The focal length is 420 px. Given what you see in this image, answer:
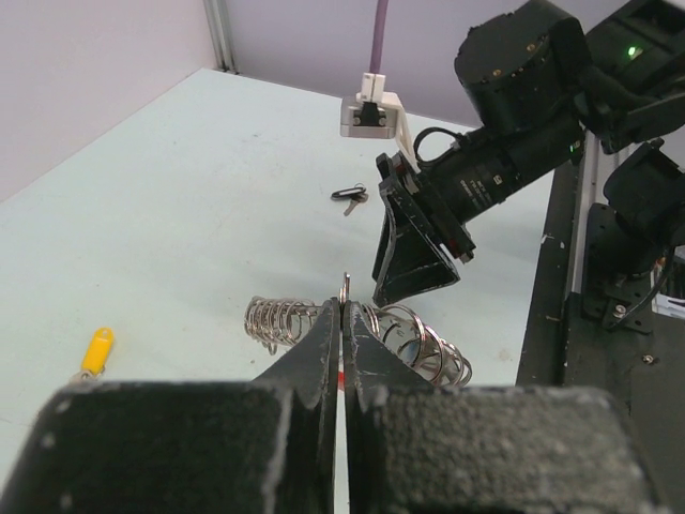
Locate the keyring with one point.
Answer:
[346, 285]

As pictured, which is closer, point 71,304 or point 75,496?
point 75,496

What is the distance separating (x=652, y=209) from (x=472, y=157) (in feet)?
0.704

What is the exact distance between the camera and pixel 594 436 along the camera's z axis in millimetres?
32

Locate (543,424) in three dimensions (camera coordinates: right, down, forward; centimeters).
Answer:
(1.6, 1.3, 3.3)

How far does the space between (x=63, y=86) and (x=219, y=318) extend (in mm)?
447

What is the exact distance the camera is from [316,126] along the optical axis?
70.6 centimetres

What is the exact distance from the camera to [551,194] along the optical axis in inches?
23.76

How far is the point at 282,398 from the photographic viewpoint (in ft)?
0.121

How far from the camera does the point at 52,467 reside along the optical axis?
0.101 feet

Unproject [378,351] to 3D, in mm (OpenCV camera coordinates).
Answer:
(8, 22, 98)

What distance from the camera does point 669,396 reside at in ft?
1.289

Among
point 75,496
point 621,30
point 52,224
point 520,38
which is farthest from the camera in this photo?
point 52,224

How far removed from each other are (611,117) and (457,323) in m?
0.247

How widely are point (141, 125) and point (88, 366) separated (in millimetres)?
456

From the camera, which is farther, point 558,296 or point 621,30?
point 558,296

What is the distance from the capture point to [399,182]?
304 mm

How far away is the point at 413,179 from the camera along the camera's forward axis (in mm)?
305
